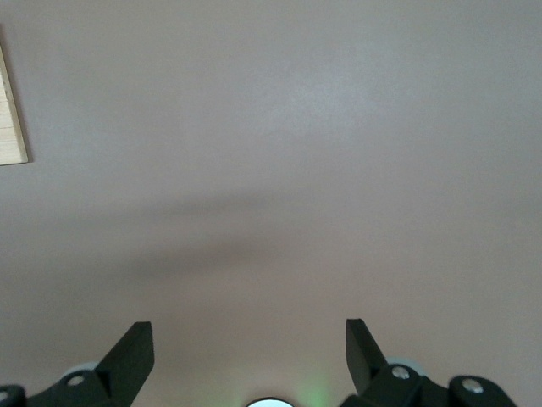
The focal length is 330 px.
Prompt: The point at (234, 393) further away than the point at (515, 125)?
A. Yes
B. No
Response: A. Yes

Prompt: From the camera, how far is the point at (510, 232)?
A. 15cm
B. 63cm
C. 31cm
D. 127cm
Response: B. 63cm

Prompt: So how far is the point at (234, 393) from the point at (271, 296)?
A. 24cm
B. 40cm
Response: A. 24cm

Prompt: Checking: how far is the point at (52, 250) from my camera right now?
A. 64cm
B. 43cm
Response: A. 64cm

Prompt: What is the depth value of the point at (400, 144)?
A. 38cm
B. 95cm
C. 60cm
D. 24cm
Response: C. 60cm

Prompt: Tell me the distance from the viewpoint to the point at (271, 296).
A. 65cm
B. 35cm
Response: A. 65cm

Prompt: Checking: how far is the point at (182, 102) from my camera right now?
A. 137cm
B. 59cm
C. 90cm
Response: B. 59cm

